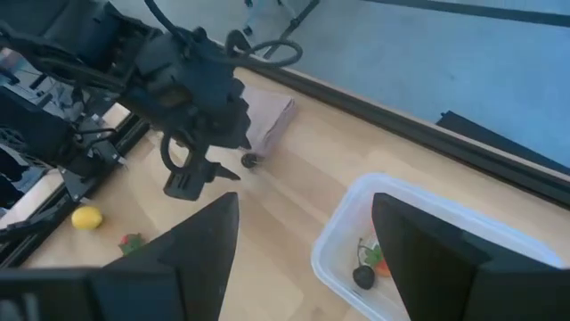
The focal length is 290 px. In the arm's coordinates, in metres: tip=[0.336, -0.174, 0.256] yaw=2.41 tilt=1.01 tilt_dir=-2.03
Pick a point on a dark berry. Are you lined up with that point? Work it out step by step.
Dark berry: pixel (364, 276)
Spot straight below the gripper: (392, 304)
Gap right in the image: about -0.023 m
Gap up in the image: about 0.027 m
Image right, in the arm's axes = (cos(yaw), sin(yaw)) = (cos(2.41), sin(2.41)) = (-0.744, 0.668)
Image up, in the arm's axes = (-sin(yaw), cos(yaw)) = (-0.668, -0.744)
Move = gap right * image right + gap up * image up = -0.023 * (-0.744, 0.668) + 0.027 * (-0.668, -0.744) = (-0.001, -0.035) m
Goal = tip + move = (0.336, -0.174) + (-0.001, -0.035) = (0.335, -0.209) m
Length of the move = sqrt((-0.001)^2 + (-0.035)^2) = 0.035 m
Lined up (within 0.02 m)? 0.035 >= 0.02, so no
